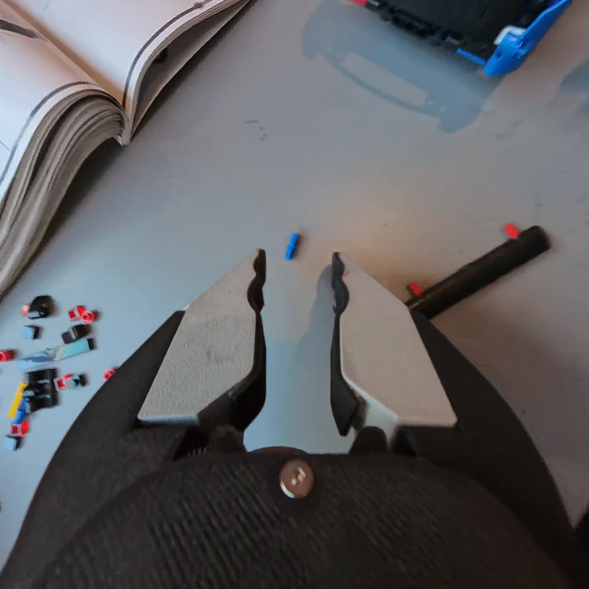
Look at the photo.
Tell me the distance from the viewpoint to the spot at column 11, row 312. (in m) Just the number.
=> 0.188
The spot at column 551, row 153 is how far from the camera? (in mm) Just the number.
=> 161
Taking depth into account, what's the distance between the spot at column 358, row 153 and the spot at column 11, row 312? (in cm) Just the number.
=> 24.4
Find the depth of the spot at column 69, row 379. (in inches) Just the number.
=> 7.1
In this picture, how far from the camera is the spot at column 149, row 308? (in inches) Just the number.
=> 7.1
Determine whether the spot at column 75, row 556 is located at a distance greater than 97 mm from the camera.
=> No.
